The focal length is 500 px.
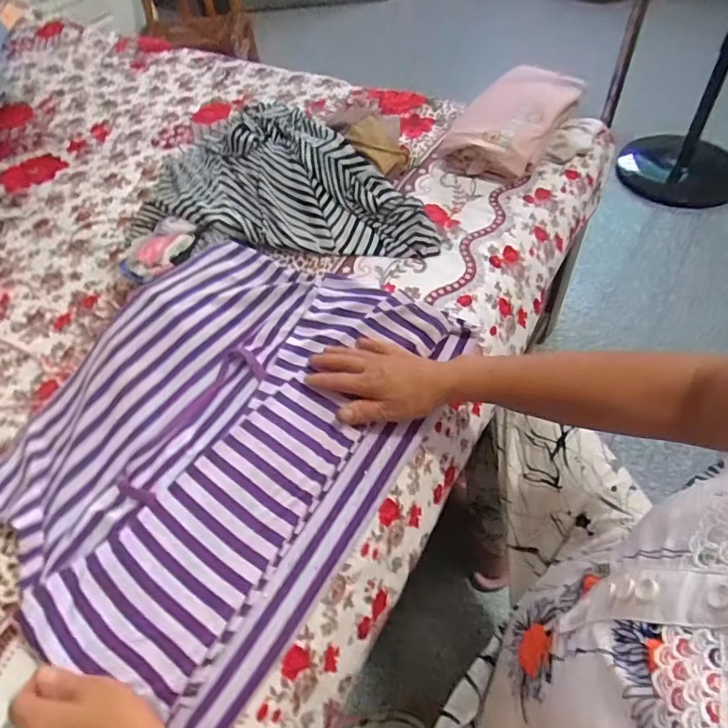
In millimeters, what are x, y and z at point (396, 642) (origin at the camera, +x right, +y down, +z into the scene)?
(54, 457, 822)

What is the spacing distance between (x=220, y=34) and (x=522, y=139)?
140.8cm

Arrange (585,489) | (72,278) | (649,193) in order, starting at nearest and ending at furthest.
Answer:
(585,489) < (72,278) < (649,193)

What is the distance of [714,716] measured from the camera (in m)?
0.20

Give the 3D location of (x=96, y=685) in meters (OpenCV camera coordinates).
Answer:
(-0.194, 0.233, 0.363)

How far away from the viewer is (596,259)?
1268mm

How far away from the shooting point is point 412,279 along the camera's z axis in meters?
0.62

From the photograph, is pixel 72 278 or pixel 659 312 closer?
pixel 72 278

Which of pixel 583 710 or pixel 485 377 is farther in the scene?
pixel 485 377

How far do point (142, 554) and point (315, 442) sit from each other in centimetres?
18.2

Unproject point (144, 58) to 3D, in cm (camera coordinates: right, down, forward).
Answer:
(-48.7, -67.9, 111.2)

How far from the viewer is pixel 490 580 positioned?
85.9 cm

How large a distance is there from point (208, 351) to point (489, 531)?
518 mm

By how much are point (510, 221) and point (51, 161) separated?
81.6 centimetres

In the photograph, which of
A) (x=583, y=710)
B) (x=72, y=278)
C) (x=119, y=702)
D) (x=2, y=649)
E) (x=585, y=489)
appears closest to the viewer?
(x=583, y=710)

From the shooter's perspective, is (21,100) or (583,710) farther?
(21,100)

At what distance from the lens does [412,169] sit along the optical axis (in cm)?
75.3

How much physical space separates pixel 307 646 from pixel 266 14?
8.681 feet

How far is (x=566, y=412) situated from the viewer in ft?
1.45

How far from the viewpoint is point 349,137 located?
69.5cm

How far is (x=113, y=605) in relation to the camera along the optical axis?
0.42m

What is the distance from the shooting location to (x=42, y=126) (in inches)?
38.66

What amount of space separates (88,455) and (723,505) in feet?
1.73
